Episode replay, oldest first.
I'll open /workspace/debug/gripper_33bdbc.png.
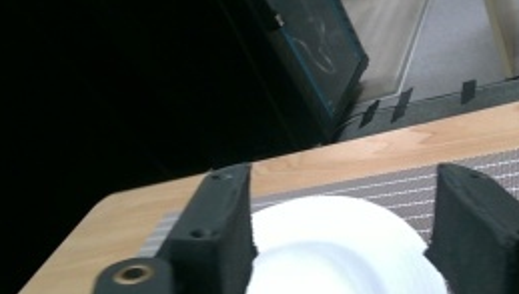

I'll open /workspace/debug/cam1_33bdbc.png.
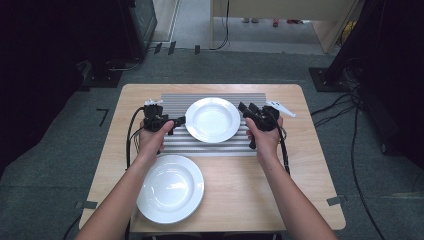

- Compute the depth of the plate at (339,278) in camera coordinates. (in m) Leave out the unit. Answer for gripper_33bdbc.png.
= 0.242
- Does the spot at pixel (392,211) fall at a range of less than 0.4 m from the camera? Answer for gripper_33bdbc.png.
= yes
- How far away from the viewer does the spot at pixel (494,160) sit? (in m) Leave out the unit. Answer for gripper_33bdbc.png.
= 0.271
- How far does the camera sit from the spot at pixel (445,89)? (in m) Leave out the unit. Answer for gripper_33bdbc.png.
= 1.605
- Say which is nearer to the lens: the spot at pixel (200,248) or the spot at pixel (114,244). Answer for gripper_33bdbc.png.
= spot at pixel (200,248)
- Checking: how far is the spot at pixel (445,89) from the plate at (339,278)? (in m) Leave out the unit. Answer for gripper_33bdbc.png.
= 1.545
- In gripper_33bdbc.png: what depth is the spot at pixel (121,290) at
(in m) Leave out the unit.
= 0.066
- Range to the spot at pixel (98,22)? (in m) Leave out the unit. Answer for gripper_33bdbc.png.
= 1.391
